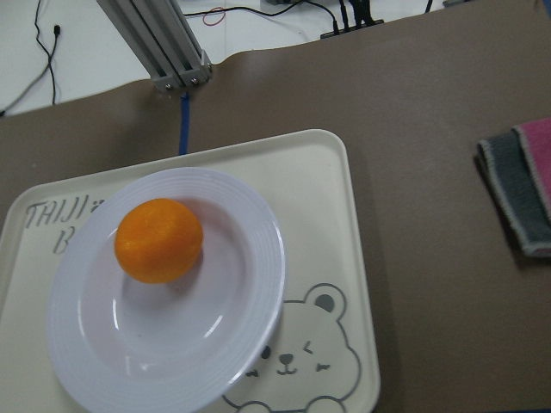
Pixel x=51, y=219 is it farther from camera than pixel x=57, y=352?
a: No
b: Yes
b
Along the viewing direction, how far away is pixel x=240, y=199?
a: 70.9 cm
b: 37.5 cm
b
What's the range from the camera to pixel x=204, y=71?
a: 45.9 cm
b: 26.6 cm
a
